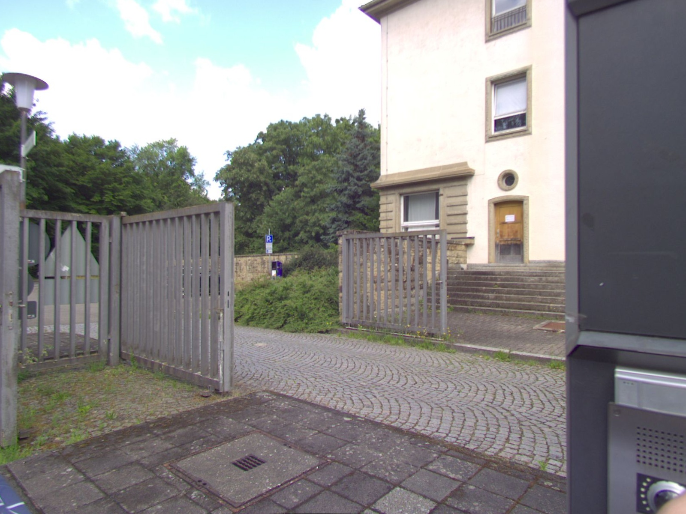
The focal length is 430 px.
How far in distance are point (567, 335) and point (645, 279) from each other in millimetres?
3419

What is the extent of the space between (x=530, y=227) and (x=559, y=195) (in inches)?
50.5

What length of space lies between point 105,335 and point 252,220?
149 feet

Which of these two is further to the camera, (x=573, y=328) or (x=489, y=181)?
(x=489, y=181)

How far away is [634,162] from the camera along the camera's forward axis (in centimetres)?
1270

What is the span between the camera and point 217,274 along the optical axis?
489 cm

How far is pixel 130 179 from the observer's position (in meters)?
53.7

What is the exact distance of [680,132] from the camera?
12.1m

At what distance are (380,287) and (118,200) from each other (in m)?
46.9

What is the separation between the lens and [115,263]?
6202mm

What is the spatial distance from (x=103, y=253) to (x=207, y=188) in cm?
6871

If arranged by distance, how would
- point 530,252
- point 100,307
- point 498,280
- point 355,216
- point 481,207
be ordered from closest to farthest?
point 100,307 < point 498,280 < point 530,252 < point 481,207 < point 355,216

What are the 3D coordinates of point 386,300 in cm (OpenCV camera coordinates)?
(95, 94, 965)

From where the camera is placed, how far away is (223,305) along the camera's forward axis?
15.3 ft

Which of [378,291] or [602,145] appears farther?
[602,145]

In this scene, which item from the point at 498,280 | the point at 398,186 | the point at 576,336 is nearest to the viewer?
the point at 576,336

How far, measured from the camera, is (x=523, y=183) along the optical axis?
14637mm

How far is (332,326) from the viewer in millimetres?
10596

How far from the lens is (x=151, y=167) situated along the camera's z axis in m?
67.3

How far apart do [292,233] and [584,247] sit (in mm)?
29447

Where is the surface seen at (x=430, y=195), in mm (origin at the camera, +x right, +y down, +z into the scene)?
(3495, -2422, 17440)

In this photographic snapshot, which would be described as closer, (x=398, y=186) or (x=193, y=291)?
(x=193, y=291)

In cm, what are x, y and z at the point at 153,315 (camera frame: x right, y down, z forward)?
(-258, 77, 569)
